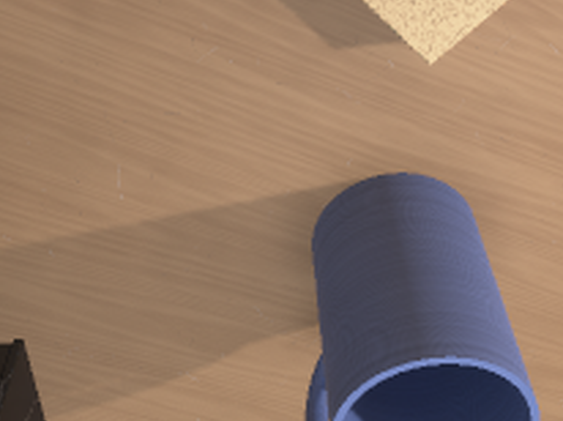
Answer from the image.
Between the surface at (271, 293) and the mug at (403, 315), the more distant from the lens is the surface at (271, 293).
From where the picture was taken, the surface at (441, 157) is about 15 in away.
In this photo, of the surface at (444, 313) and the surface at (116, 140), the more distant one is the surface at (116, 140).
